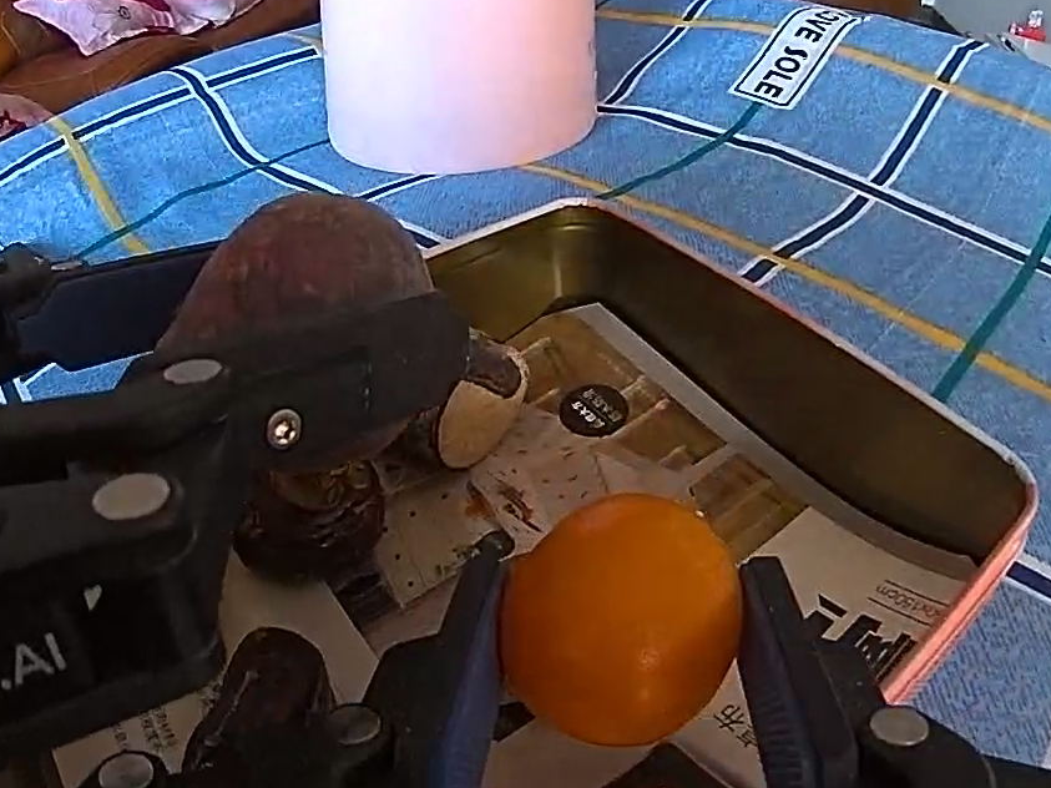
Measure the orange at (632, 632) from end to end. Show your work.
True span: about 3.5 cm
Opposite edges: (547, 535), (700, 710)
Span in pixels = sqrt((700 - 547)^2 + (710 - 535)^2) = 232 px
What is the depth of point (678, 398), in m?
0.21
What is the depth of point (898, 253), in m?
0.29
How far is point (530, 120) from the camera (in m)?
0.33
